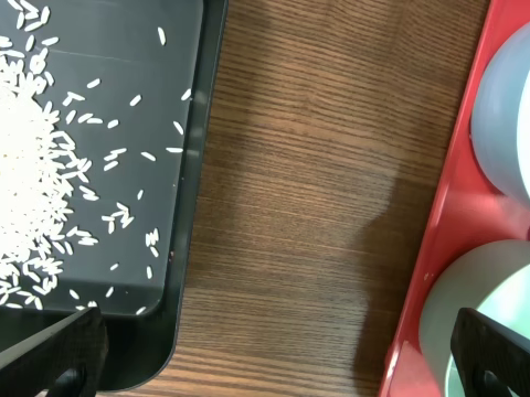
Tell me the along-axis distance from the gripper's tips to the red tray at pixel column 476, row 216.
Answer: 111 mm
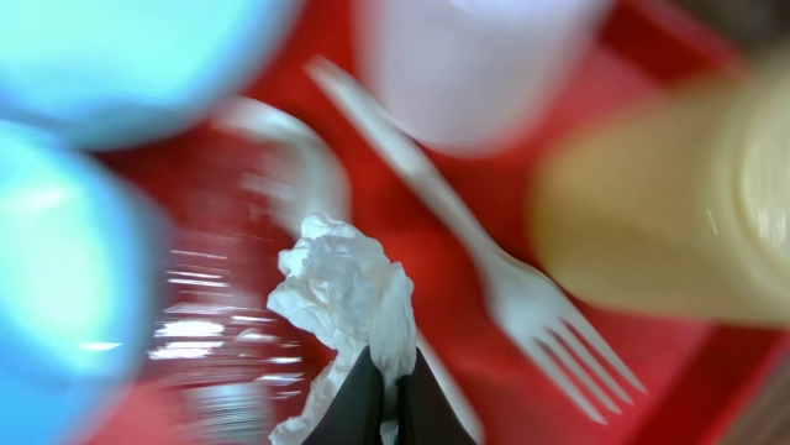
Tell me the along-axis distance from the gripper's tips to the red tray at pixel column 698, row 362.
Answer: 43 mm
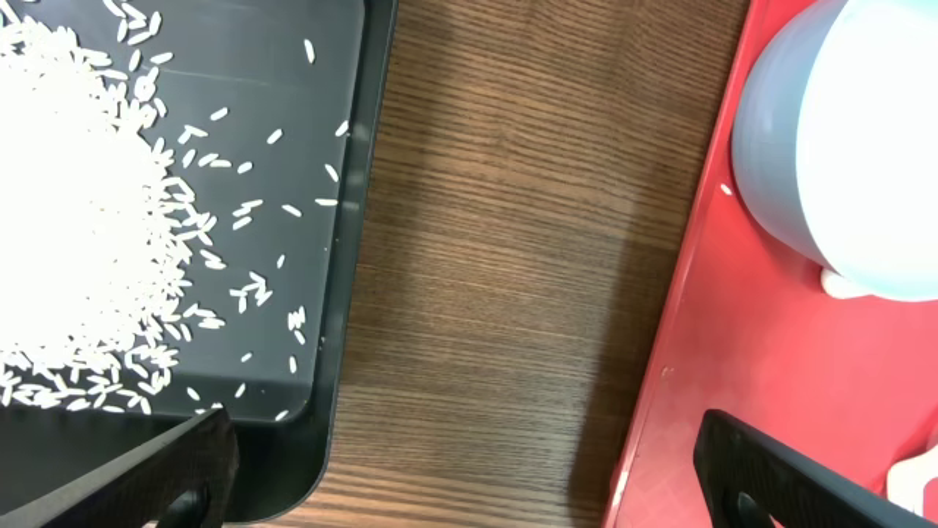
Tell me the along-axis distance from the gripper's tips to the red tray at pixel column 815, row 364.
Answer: 112 mm
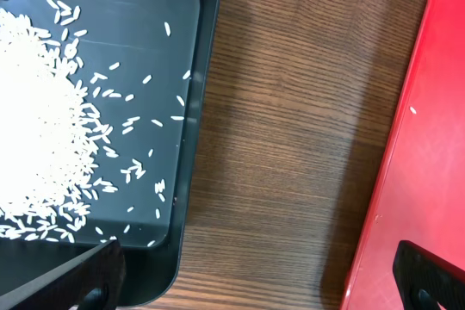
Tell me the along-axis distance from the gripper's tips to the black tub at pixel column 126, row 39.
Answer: 92 mm
